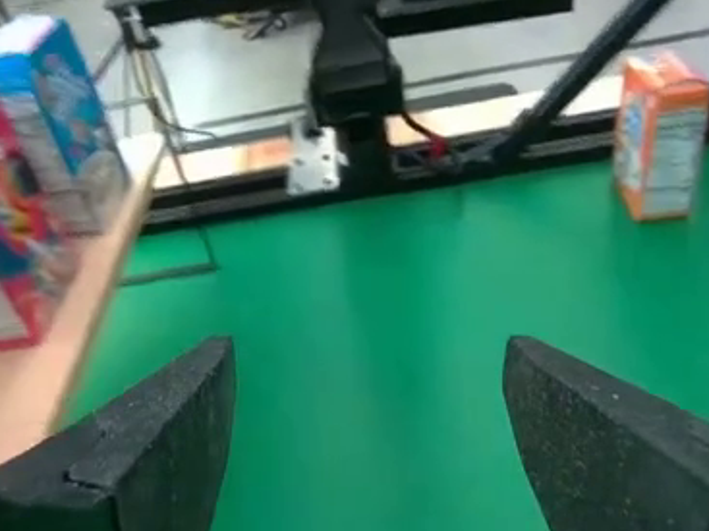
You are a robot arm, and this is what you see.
**Question:** closer one? pixel <190, 112> / pixel <230, 207>
**Answer:** The closer one is pixel <230, 207>.

**Question:** Please determine whether pixel <323, 259> is closer to the camera than pixel <706, 14>. Write 1 for yes and 0 for no.
**Answer:** 1

**Question:** how far between pixel <686, 24> and pixel <124, 211>
(Unit: cm)
**Answer:** Looks like 294 centimetres.

**Question:** Estimate depth: pixel <383, 43>. (Unit: cm)
**Answer:** 56 centimetres from the camera.

**Question:** Where along the depth axis is pixel <686, 24>, counting from the camera (cm)?
**Answer:** I'd estimate 271 centimetres.

**Question:** Depth estimate for pixel <124, 211>, please. (Unit: cm)
**Answer:** 42 centimetres, roughly.

